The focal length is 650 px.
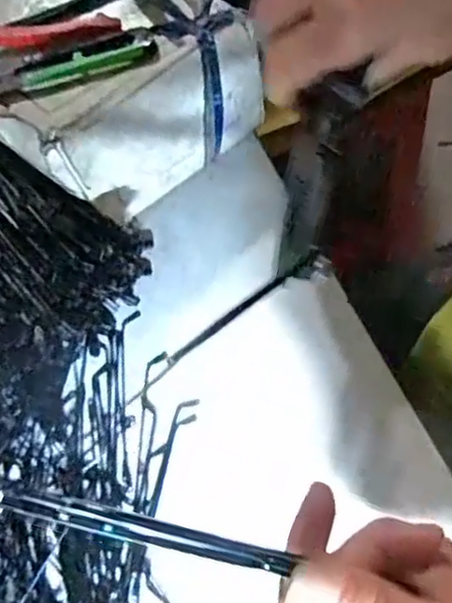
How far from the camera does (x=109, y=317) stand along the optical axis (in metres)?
0.356

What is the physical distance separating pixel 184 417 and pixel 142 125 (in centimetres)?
14.9

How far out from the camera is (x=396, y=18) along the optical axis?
0.802 ft

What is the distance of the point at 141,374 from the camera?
1.140 ft

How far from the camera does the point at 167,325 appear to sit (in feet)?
1.160

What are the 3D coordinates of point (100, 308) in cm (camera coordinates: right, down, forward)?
(-6.7, 0.3, 35.8)

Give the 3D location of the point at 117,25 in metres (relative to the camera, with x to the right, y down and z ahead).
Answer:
(-0.057, -0.148, 0.352)

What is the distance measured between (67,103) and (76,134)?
0.126 ft

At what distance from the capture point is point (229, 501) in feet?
1.041

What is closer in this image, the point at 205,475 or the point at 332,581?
the point at 332,581

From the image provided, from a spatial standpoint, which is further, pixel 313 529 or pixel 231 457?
pixel 231 457

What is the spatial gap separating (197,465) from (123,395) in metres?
0.054

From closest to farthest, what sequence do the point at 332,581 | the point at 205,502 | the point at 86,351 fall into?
1. the point at 332,581
2. the point at 205,502
3. the point at 86,351

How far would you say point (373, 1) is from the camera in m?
0.239

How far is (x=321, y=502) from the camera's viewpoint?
232 mm

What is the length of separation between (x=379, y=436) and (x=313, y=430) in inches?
1.32

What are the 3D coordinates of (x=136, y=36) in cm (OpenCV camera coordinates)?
(-4.7, -14.1, 34.6)

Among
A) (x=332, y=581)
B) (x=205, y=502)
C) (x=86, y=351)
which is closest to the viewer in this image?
(x=332, y=581)

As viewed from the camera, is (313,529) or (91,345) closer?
(313,529)

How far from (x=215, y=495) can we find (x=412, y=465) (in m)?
0.099

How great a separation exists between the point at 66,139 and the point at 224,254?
0.335 feet

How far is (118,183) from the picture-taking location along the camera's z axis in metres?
0.345

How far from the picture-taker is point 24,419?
0.341 meters
